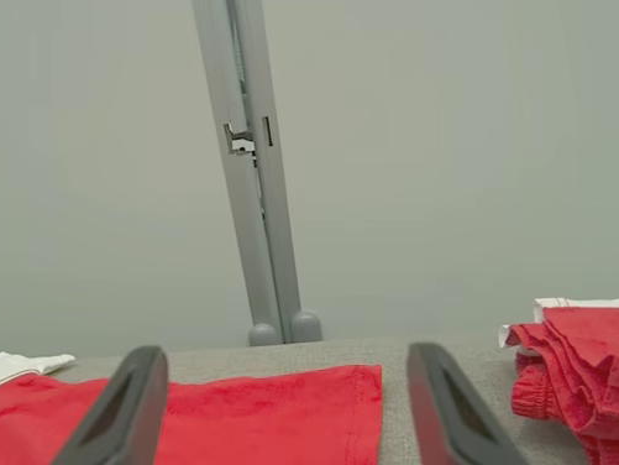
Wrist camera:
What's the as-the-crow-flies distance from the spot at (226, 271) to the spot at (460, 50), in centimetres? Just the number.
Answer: 36.8
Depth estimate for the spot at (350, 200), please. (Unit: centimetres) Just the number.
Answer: 75.0
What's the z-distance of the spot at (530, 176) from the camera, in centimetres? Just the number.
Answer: 73.8
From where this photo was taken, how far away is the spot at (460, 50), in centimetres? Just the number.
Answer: 69.8
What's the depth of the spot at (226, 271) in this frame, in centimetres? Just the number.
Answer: 76.7
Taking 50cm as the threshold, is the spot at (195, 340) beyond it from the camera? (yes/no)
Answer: yes
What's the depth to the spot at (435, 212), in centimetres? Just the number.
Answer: 75.3
